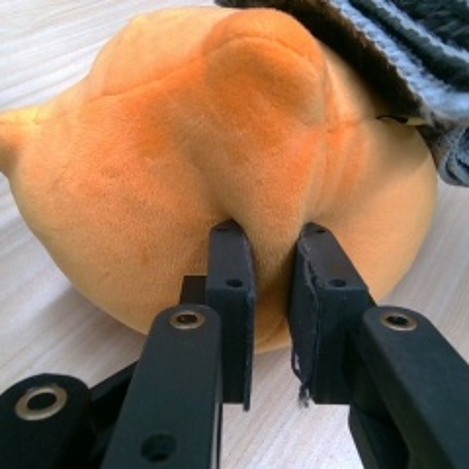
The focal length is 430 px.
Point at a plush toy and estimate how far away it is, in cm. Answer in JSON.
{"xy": [208, 167], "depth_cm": 9.6}
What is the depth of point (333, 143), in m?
0.098
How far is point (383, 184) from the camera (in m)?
0.117
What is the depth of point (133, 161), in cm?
10.0
